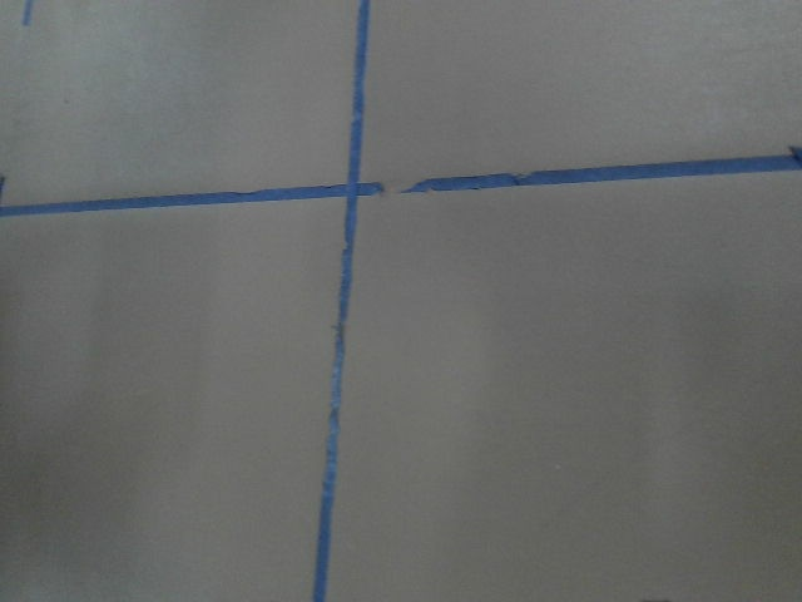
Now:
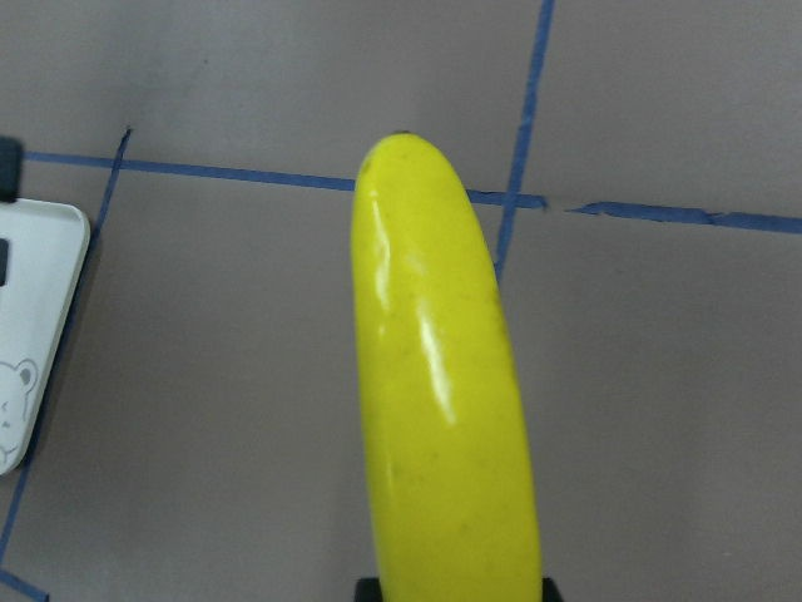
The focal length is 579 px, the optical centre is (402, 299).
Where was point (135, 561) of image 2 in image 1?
[60, 585]
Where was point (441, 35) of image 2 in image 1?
[274, 49]
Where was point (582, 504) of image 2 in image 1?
[443, 451]
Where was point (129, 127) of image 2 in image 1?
[2, 175]
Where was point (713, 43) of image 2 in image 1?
[503, 25]
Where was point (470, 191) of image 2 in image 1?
[316, 187]
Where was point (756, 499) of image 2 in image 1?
[582, 418]
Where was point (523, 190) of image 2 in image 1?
[361, 179]
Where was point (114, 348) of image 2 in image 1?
[14, 388]
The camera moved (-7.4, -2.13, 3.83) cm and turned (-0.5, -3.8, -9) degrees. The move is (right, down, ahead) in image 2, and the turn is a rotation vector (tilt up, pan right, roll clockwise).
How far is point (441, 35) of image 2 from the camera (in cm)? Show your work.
Match in image 1: (274, 49)
Lens distortion: small
Without the rotation = (274, 49) rotated by (0.5, 3.8, 9) degrees = (354, 32)
Disparity in x = 354 - 441 = -87 px
Pixels from centre = 354 - 402 = -48 px
Depth = (focal length * move right - pixels from centre * move ahead) / disparity = (579 * (-7.4) - (-48) * 3.83) / (-87) = (-4284.6 - (-183.84)) / (-87) = -4100.76 / (-87) = 47.1 cm
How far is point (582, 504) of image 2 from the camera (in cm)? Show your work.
Match in image 1: (443, 451)
Lens distortion: small
Without the rotation = (443, 451) rotated by (0.5, 3.8, 9) degrees = (457, 454)
Disparity in x = 457 - 582 = -125 px
Pixels from centre = 457 - 402 = 55 px
Depth = (focal length * move right - pixels from centre * move ahead) / disparity = (579 * (-7.4) - 55 * 3.83) / (-125) = (-4284.6 - 210.65) / (-125) = -4495.25 / (-125) = 36.0 cm
